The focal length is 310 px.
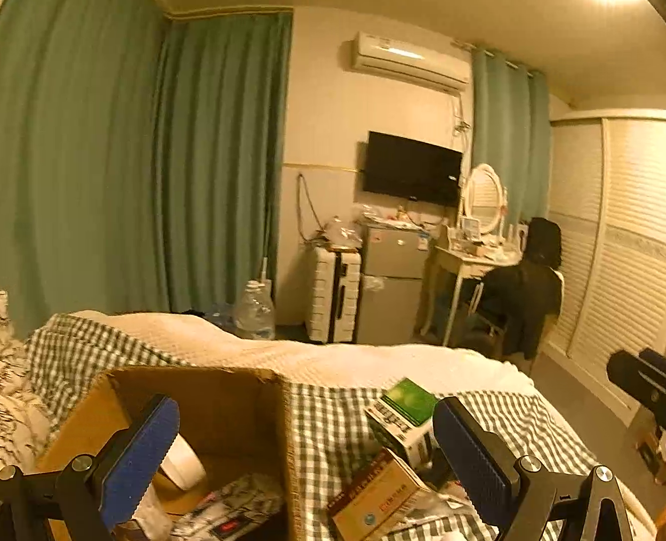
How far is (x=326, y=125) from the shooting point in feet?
6.48

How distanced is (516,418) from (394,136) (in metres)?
1.93

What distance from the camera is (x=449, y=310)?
1995 millimetres

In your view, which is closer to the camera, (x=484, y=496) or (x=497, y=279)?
(x=484, y=496)

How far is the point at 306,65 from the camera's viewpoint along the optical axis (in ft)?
6.09

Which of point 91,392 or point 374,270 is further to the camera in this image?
point 374,270

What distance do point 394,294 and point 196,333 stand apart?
1507mm

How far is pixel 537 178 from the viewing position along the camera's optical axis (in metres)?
2.17

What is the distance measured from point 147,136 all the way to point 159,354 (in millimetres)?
1891

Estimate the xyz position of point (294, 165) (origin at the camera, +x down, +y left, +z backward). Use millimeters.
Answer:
(-724, 251, -2017)

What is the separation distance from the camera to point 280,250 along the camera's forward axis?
2.14 m

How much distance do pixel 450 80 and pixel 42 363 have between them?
2.61 metres

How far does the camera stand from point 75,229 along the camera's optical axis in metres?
1.01

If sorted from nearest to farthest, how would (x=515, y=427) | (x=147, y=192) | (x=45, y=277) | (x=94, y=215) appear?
(x=515, y=427) < (x=45, y=277) < (x=94, y=215) < (x=147, y=192)

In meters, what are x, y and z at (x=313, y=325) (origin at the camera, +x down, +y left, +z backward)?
(0.335, 0.119, -1.862)

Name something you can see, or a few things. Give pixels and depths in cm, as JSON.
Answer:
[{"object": "brown box", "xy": [380, 499], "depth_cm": 25.1}, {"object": "white cup", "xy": [182, 463], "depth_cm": 25.9}, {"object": "checked bedspread", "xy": [343, 428], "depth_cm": 43.0}, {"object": "open cardboard box", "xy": [237, 393], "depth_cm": 31.1}, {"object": "patterned packet", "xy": [227, 516], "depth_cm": 20.4}, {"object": "green-white box", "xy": [405, 416], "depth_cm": 33.7}]

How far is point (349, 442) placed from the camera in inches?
16.00

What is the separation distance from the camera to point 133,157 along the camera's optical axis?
1.56 metres
